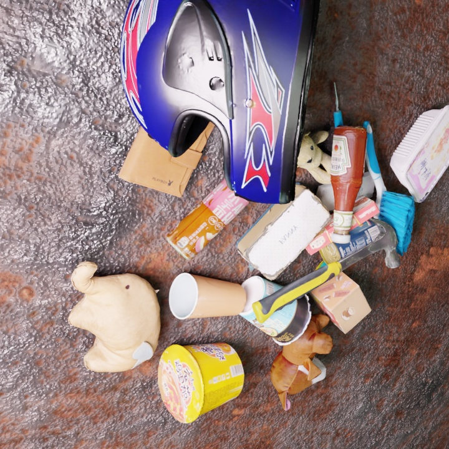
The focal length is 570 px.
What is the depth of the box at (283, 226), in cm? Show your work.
Endpoints: (318, 198), (250, 266)
True size ≈ 17.4 cm
Size in pixels = √((318 − 250)² + (266 − 198)²) = 96 px
Depth = focal length × true size ÷ size in pixels = 570 × 17.4 ÷ 96 = 103.3 cm
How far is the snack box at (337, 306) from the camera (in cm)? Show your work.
Endpoints: (325, 282), (360, 321)
True size ≈ 10.9 cm
Size in pixels = √((360 − 325)² + (321 − 282)²) = 52 px
Depth = focal length × true size ÷ size in pixels = 570 × 10.9 ÷ 52 = 119.5 cm
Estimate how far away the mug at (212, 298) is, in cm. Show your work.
Endpoints: (169, 291), (244, 307)
True size ≈ 13.5 cm
Size in pixels = √((244 − 169)² + (307 − 291)²) = 77 px
Depth = focal length × true size ÷ size in pixels = 570 × 13.5 ÷ 77 = 99.9 cm
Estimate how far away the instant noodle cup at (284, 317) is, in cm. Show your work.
Endpoints: (241, 285), (311, 313)
True size ≈ 14.4 cm
Size in pixels = √((311 − 241)² + (313 − 285)²) = 75 px
Depth = focal length × true size ÷ size in pixels = 570 × 14.4 ÷ 75 = 109.4 cm
